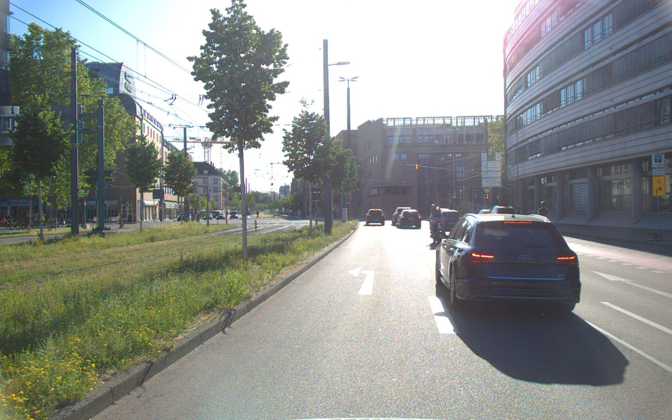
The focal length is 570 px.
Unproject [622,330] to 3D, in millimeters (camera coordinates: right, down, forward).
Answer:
(3754, 1501, 7439)

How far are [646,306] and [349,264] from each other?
320 inches

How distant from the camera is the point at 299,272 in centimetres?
1291

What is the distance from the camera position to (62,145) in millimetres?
26145

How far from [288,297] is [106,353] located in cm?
495

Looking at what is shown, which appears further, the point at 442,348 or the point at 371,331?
the point at 371,331

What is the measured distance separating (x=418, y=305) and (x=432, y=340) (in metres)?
2.45

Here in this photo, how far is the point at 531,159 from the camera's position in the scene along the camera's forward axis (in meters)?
53.4

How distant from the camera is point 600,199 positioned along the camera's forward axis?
41.8 meters

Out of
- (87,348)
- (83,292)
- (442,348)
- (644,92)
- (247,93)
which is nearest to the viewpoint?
(87,348)

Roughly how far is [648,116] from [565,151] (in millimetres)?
11539

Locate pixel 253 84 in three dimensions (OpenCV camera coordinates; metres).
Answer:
(-2.00, -2.90, 13.87)

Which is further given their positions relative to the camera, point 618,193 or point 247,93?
point 618,193

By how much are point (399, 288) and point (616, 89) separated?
31.9 m

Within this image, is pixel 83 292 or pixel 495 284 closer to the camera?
pixel 495 284

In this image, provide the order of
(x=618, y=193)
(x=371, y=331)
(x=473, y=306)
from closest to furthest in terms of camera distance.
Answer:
(x=371, y=331) → (x=473, y=306) → (x=618, y=193)

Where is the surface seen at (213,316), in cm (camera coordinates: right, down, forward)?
(-161, 134, 758)

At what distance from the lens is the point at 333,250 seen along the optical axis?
20324mm

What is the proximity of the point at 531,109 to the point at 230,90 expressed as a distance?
4632 centimetres

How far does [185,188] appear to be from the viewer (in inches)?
1899

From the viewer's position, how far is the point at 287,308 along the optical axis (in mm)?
8876

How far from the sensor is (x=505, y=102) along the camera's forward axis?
232 feet

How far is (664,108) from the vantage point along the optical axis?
31925 mm
